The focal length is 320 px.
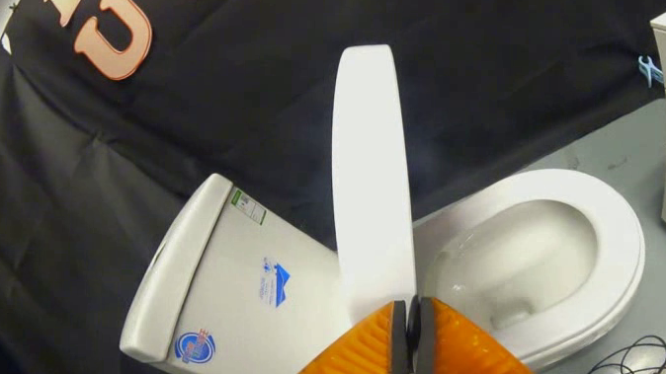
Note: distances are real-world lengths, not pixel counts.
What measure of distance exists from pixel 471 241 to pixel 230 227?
39.7cm

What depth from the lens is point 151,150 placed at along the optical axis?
1.12m

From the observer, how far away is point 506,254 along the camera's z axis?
0.50 meters

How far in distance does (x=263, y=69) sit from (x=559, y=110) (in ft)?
3.45

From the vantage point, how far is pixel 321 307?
0.49 m

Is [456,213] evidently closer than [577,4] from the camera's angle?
Yes

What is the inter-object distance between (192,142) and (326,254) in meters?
0.80

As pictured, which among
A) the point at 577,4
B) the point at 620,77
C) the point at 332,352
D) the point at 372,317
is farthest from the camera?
the point at 620,77

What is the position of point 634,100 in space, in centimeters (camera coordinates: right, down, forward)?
(115.8, -39.9, 81.3)

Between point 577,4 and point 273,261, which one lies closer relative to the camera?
point 273,261

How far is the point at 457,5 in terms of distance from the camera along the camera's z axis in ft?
2.42

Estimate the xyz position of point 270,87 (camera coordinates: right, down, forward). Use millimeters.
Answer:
(-207, -346, 953)

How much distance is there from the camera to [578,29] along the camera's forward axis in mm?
715

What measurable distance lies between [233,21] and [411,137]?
733mm

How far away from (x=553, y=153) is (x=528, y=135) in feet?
0.42

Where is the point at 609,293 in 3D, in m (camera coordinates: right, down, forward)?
(0.319, 0.158, 0.264)

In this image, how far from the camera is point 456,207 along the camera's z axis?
54.0cm

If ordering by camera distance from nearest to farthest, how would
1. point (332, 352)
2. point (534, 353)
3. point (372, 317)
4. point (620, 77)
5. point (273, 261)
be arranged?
point (332, 352), point (372, 317), point (534, 353), point (273, 261), point (620, 77)

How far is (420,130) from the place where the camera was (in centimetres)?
105.7

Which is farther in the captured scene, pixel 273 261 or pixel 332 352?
pixel 273 261

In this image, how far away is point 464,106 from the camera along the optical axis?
3.202 feet

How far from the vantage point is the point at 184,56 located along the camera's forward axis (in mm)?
871

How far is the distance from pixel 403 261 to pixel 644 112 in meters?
1.28
